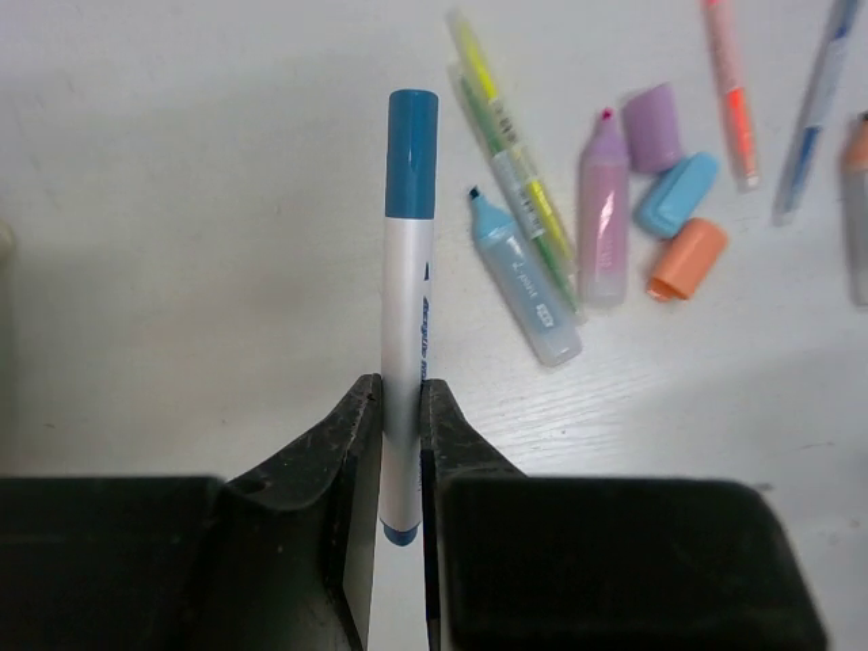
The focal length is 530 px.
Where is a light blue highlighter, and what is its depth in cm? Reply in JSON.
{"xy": [670, 204], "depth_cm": 27.4}
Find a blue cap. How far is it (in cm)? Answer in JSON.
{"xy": [411, 159], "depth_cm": 13.8}
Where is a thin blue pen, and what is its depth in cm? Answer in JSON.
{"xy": [830, 64], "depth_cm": 28.9}
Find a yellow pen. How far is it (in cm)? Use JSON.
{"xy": [475, 64], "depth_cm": 28.3}
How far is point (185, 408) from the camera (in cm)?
28.9
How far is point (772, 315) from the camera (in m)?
0.29
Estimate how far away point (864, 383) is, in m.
0.30
